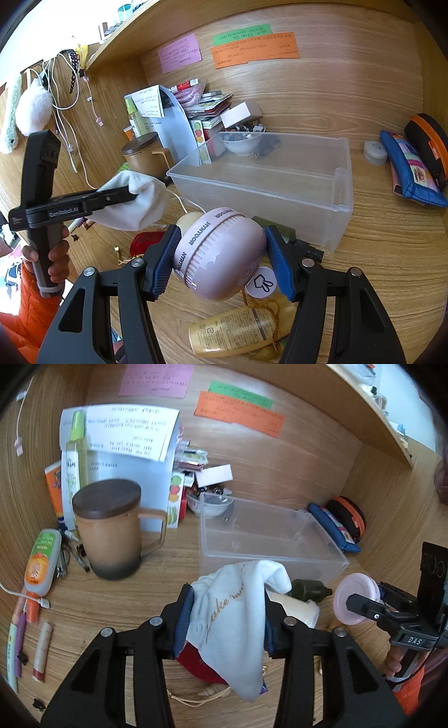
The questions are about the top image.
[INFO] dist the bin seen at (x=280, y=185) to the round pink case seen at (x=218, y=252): 23.8 cm
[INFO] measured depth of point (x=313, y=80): 28.5 cm
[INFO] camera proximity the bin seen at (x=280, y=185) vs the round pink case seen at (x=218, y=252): the round pink case
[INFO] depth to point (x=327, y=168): 27.1 cm
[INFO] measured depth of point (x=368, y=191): 21.9 cm
